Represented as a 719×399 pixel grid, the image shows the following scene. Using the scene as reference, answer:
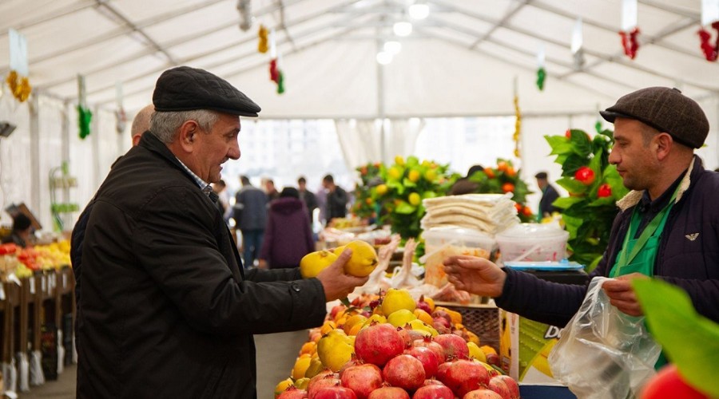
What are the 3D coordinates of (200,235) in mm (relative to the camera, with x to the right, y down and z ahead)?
(-374, 85, 1661)

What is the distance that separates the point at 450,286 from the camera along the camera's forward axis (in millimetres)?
3314

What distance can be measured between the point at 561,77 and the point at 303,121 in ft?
20.1

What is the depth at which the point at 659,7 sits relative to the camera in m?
10.1

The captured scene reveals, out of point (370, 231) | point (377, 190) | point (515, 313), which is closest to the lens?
point (515, 313)

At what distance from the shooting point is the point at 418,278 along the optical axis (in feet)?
14.0

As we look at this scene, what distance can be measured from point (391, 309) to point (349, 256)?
67cm

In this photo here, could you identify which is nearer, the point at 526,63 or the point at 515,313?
the point at 515,313

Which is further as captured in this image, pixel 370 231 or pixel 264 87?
pixel 264 87

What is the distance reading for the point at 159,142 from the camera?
177cm

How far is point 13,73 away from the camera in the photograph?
6629mm

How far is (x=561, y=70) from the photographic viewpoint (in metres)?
15.6

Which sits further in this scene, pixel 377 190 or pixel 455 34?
pixel 455 34

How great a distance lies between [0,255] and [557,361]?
15.9 feet

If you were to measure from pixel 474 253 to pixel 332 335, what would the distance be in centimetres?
131

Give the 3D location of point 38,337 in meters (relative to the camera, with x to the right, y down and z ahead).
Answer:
(-2.73, 1.18, 6.02)

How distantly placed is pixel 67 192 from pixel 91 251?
36.6 feet

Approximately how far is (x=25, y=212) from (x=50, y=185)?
2.43 m

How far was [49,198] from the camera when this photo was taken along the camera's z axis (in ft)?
37.9

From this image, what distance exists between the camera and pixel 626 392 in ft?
6.29

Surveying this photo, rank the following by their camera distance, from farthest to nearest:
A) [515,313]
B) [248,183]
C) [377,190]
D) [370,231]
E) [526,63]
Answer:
[526,63], [248,183], [370,231], [377,190], [515,313]

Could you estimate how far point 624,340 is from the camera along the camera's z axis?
77.5 inches

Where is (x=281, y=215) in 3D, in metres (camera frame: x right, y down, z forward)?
(-0.95, 0.19, 8.66)
